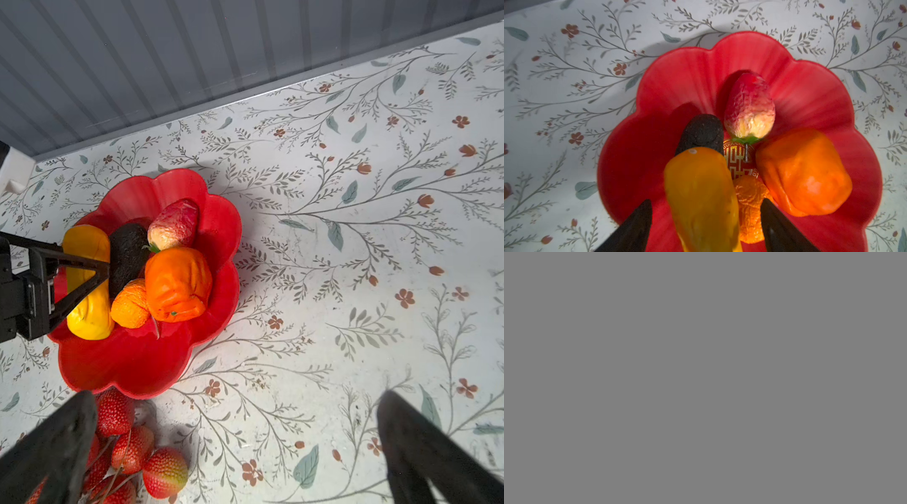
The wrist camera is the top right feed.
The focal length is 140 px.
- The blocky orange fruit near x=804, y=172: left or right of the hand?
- right
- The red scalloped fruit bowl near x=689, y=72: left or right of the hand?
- left
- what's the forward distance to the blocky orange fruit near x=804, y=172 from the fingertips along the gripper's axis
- roughly 2.2 cm
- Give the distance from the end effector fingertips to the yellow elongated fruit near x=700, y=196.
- roughly 2.6 cm
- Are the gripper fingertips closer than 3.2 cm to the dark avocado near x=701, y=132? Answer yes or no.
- no
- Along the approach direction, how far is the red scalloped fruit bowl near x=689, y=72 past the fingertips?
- roughly 8.8 cm
